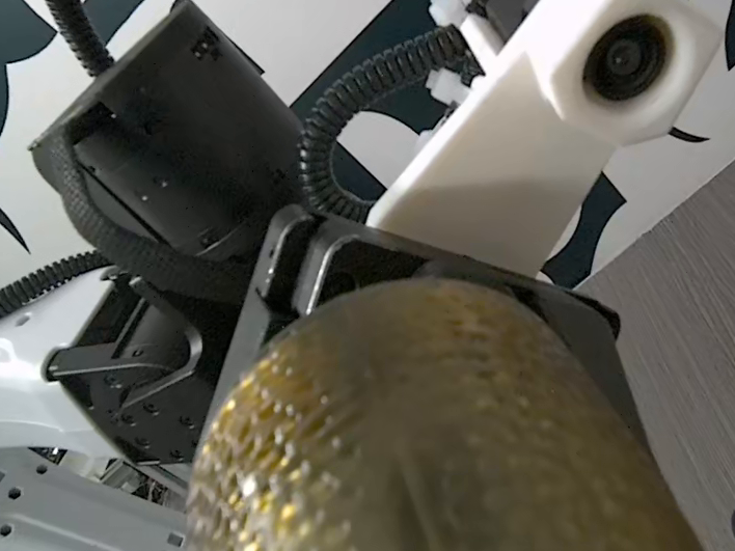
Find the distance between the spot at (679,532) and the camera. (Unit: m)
0.076
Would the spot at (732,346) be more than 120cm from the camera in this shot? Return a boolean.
False
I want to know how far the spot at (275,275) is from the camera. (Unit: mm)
161
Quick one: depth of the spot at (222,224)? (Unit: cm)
20.6
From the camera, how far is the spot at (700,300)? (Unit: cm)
51.7
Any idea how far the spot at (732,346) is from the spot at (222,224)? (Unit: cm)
40.5
